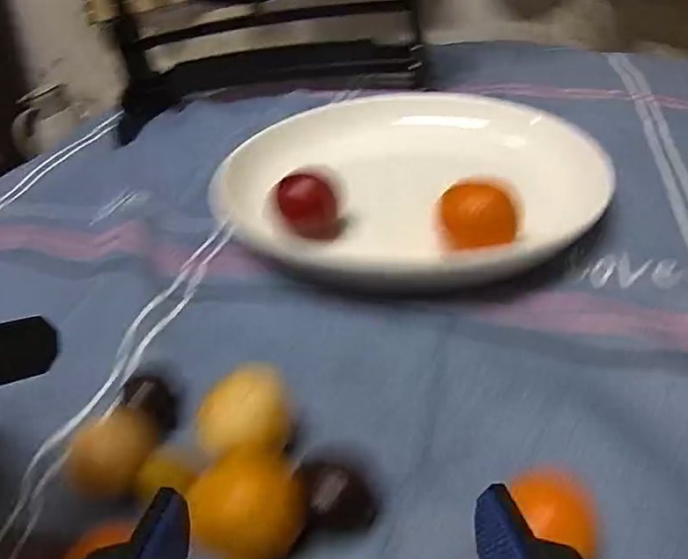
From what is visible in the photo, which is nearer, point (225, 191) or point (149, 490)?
point (149, 490)

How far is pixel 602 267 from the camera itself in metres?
0.274

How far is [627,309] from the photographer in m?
0.243

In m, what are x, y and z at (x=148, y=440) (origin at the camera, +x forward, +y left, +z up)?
(0.202, 0.079, -0.064)

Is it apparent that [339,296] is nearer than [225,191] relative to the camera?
Yes

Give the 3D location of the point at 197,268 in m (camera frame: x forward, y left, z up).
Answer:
(0.328, 0.090, 0.008)

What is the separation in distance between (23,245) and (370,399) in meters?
0.346

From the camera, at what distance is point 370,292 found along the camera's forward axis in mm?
278

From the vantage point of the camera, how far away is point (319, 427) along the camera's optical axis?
8.57 inches

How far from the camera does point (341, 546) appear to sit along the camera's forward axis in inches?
6.77

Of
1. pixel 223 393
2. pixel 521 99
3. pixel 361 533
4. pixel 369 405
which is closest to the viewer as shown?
pixel 361 533

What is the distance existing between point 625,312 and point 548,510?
0.137 metres

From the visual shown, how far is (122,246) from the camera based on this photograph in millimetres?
350

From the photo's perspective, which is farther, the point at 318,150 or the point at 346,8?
the point at 346,8

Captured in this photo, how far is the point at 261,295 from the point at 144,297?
0.072m

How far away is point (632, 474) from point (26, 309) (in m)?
0.364

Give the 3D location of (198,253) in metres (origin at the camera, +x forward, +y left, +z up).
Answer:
(0.342, 0.093, 0.018)

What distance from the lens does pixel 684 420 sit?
0.185m

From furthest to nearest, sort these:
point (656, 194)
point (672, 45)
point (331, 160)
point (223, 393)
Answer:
point (672, 45)
point (331, 160)
point (656, 194)
point (223, 393)

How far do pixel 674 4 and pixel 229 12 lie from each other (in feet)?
3.328

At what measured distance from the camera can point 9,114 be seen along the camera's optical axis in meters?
1.387

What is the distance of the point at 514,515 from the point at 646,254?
23.6 centimetres

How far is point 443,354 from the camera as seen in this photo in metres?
0.236
